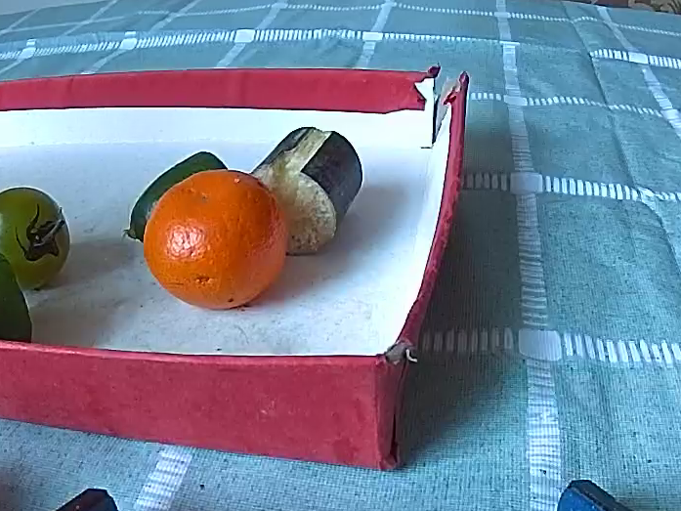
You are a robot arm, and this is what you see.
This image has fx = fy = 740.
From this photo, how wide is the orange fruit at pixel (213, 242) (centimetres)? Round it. 4 centimetres.
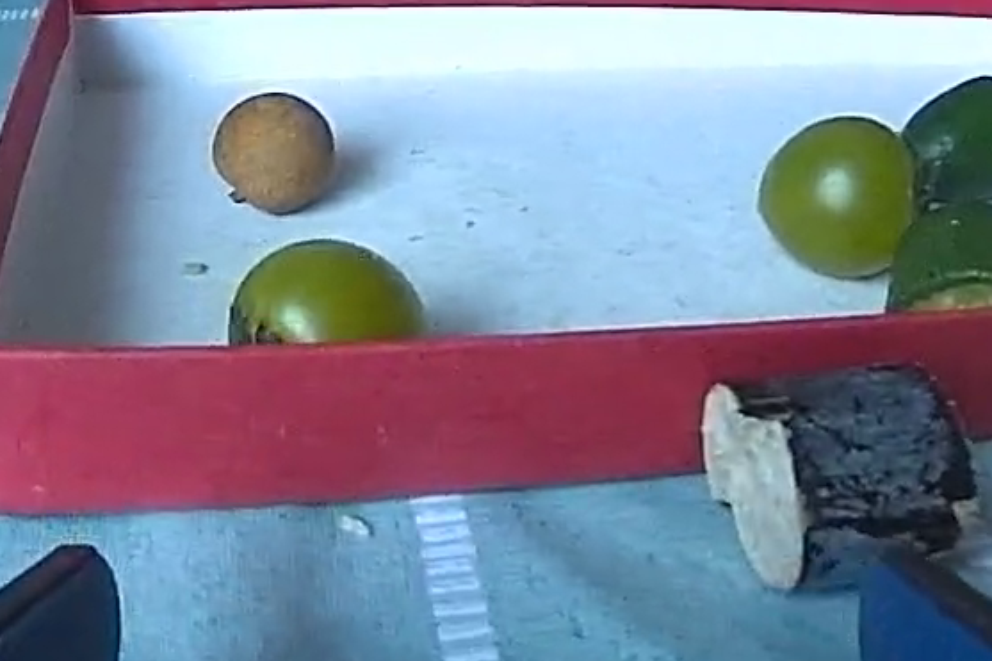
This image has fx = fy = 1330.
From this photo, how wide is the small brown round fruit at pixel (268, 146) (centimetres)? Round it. 3 centimetres.
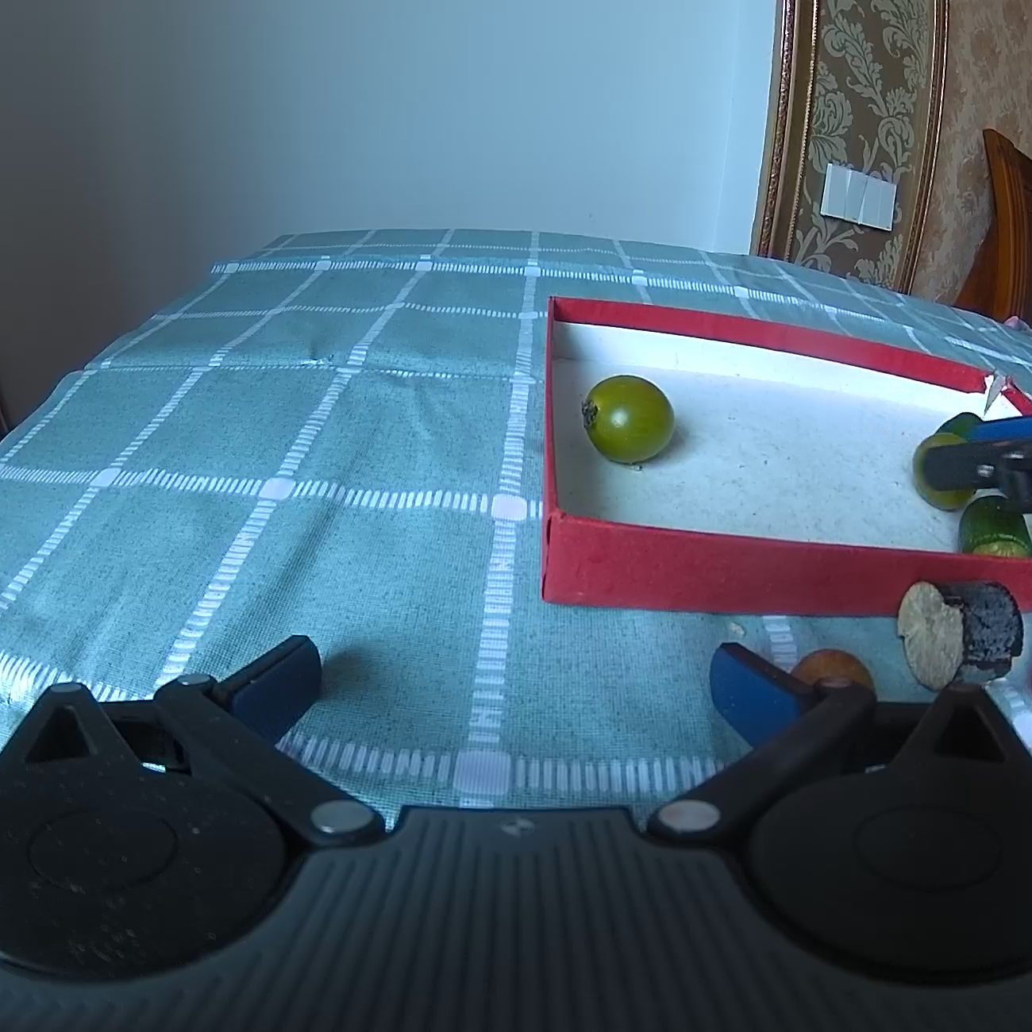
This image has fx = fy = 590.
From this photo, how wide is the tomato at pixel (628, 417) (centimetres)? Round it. 3 centimetres.
